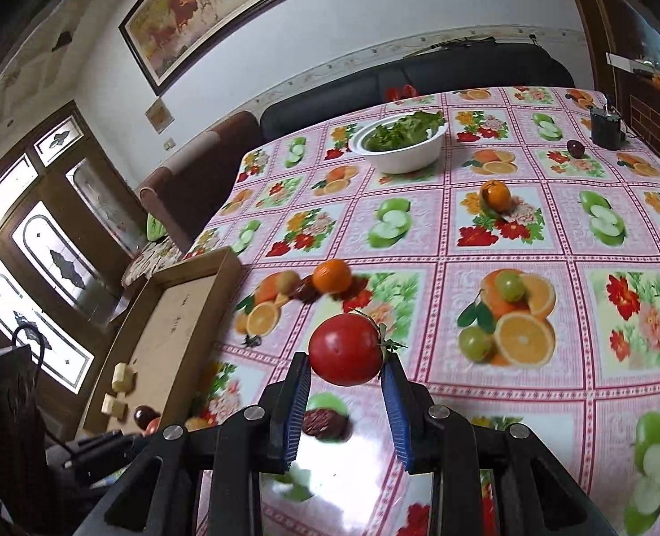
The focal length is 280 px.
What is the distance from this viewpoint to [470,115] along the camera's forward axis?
38.8cm

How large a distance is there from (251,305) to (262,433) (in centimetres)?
24.9

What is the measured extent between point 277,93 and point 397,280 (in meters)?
1.883

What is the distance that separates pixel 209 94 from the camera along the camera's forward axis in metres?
1.694

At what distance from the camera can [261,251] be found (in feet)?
1.264

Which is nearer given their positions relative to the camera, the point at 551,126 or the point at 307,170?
the point at 551,126

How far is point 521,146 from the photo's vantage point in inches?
12.28

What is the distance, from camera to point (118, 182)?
2.482 meters

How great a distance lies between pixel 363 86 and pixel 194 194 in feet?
3.555

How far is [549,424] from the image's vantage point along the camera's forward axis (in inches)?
4.15

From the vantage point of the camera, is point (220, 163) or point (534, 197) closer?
point (534, 197)

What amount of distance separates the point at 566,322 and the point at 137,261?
2.957 meters

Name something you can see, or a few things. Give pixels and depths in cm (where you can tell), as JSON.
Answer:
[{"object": "red tomato", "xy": [346, 349], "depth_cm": 10.8}, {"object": "dark plum", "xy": [574, 147]}, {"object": "black cup", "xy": [606, 124]}]

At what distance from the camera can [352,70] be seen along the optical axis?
1.368 metres

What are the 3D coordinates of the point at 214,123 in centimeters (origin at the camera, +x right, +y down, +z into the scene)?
(-94.3, -118.8, 189.4)

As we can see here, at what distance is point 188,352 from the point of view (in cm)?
24.4

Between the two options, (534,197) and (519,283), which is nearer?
(519,283)

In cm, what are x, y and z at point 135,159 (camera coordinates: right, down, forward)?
(-219.3, -127.1, 237.6)
